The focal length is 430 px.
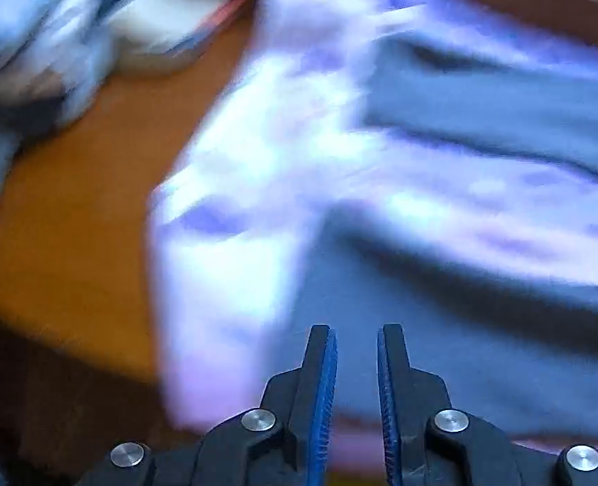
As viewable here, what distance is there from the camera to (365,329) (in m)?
0.230

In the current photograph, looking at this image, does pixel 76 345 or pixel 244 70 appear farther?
pixel 244 70

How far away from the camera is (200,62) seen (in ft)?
1.377

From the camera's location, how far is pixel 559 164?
0.966 ft

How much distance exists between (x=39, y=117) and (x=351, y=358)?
36.5cm

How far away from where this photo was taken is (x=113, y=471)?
0.068m

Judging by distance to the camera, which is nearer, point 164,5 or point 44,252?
point 44,252

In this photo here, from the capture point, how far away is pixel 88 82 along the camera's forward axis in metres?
0.375

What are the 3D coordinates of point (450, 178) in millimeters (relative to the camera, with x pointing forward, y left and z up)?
(289, -107, 46)

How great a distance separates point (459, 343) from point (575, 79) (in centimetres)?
32.2

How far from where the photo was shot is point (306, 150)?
31.0 centimetres

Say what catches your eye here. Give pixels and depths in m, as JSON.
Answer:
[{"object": "wooden table", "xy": [83, 212], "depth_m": 0.315}, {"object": "pale lilac sheet", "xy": [250, 150], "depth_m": 0.311}]

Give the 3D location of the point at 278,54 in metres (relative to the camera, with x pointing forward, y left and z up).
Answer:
(0.382, 0.023, 0.179)

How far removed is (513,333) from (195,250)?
19.5 centimetres

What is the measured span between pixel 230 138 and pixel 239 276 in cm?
11.9

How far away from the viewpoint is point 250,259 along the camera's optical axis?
0.852 feet

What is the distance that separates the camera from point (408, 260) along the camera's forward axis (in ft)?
0.815
